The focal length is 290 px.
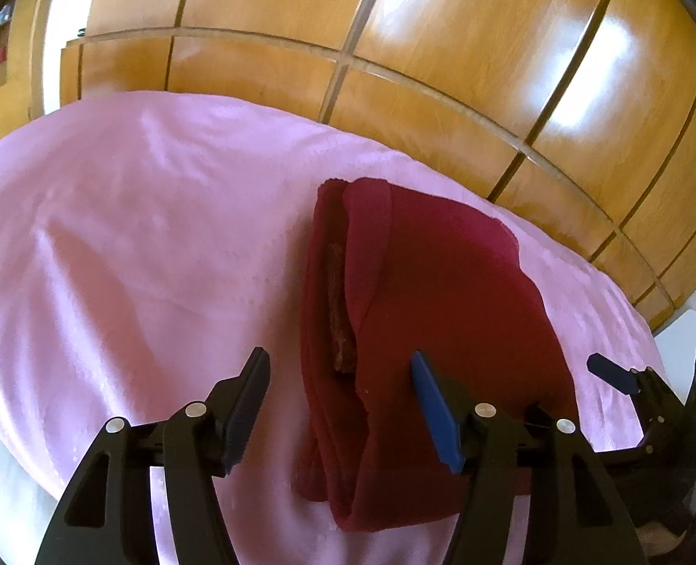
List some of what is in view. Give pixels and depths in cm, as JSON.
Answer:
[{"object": "dark red garment", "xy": [412, 297], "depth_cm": 17.7}, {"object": "wooden wardrobe", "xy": [435, 61], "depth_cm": 38.7}, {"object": "pink bed", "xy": [129, 249], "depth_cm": 18.2}]

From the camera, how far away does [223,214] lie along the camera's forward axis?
0.243 metres

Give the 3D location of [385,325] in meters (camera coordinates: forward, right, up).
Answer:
(0.161, 0.021, -0.024)

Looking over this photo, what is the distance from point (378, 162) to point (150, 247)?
1.116 ft

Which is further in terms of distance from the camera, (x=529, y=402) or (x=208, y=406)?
(x=529, y=402)

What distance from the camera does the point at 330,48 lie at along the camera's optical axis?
39.7 cm

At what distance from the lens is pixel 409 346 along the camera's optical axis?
0.151m

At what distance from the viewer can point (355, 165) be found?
1.262ft

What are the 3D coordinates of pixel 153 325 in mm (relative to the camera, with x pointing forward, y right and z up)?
(154, -124, -28)

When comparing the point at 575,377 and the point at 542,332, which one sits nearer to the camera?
the point at 542,332

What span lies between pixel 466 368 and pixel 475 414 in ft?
0.274

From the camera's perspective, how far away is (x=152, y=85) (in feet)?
1.459

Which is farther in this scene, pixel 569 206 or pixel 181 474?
pixel 569 206

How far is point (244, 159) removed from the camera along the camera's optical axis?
1.035 feet

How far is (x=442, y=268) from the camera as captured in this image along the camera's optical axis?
0.198 metres

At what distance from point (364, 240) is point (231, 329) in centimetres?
10.7

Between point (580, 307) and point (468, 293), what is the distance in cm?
37.6

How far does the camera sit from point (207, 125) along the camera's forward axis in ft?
1.123
